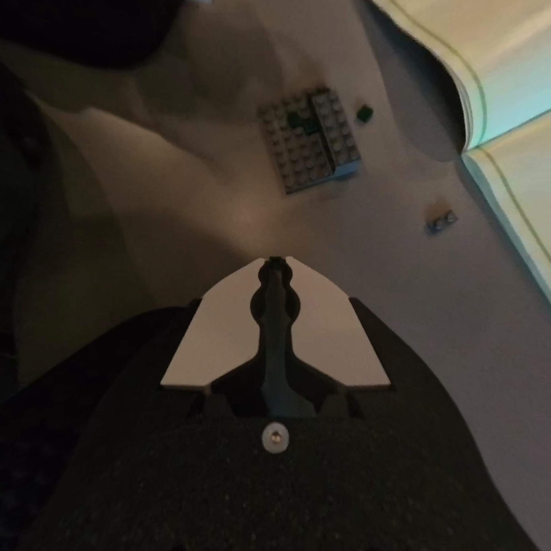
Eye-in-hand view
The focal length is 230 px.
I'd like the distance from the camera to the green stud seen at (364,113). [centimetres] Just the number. 15.1
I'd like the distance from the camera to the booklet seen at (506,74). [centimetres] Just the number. 12.7
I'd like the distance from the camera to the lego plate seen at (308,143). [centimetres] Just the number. 15.4
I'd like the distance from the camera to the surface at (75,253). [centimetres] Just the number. 16.3
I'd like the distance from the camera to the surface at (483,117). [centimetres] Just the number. 13.1
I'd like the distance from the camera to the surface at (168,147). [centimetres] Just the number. 16.4
